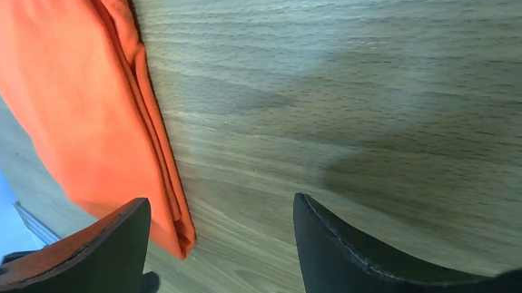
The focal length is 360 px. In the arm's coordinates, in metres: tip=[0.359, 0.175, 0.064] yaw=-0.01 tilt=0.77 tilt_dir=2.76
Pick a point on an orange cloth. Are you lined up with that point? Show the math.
Orange cloth: at (38, 4)
Going straight down, the gripper lands at: (271, 165)
Error right in the picture ≈ -0.133 m
Error up in the picture ≈ 0.060 m
Picture right, in the arm's axes = (cos(yaw), sin(yaw)) = (cos(-0.01), sin(-0.01)) = (1.000, -0.010)
Picture up, in the arm's axes = (-sin(yaw), cos(yaw)) = (0.010, 1.000)
Move = error right × picture right + error up × picture up = -0.133 × (1.000, -0.010) + 0.060 × (0.010, 1.000) = (-0.132, 0.061) m
New position = tip + move = (0.359, 0.175) + (-0.132, 0.061) = (0.227, 0.236) m
Length of the move = √((-0.132)² + 0.061²) = 0.145 m
Lined up (within 0.02 m)? 0.145 ≥ 0.02, so no
